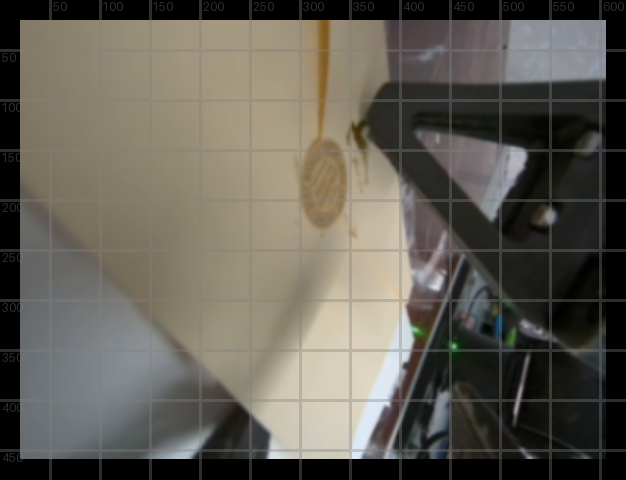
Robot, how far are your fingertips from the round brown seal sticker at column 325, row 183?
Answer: My estimate: 64 millimeters.
